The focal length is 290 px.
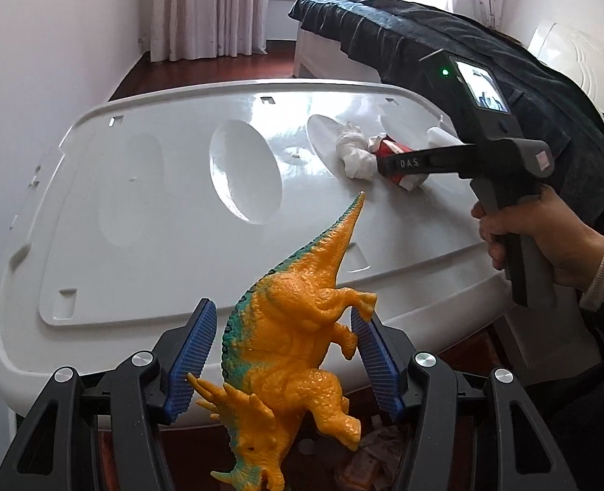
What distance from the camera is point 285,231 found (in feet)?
0.751

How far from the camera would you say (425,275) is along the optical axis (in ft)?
0.713

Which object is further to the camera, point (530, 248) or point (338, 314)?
point (530, 248)

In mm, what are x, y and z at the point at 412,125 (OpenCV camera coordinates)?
(177, -187, 399)

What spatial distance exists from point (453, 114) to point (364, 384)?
0.199 metres

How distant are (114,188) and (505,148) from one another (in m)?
0.329

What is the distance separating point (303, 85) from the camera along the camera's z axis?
426 millimetres

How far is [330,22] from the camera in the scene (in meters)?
0.790

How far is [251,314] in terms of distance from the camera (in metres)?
0.090

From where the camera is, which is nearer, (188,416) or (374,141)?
(188,416)

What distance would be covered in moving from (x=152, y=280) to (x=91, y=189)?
0.144 m

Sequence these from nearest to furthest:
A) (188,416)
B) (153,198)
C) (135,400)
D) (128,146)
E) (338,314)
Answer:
(135,400) → (338,314) → (188,416) → (153,198) → (128,146)

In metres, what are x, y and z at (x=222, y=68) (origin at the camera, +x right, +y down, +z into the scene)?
(-0.481, -1.101, 1.477)

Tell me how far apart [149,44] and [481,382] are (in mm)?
2191

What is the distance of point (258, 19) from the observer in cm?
147.6

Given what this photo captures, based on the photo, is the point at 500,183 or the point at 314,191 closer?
the point at 500,183

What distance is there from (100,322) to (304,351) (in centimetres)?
15.3

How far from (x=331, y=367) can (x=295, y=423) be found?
0.285 ft

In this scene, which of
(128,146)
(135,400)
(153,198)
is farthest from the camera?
(128,146)

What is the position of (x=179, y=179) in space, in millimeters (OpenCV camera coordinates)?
(-118, -64, 253)

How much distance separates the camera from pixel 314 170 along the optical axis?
0.938 ft

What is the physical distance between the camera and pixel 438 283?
0.697 ft

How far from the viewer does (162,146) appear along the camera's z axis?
286 millimetres
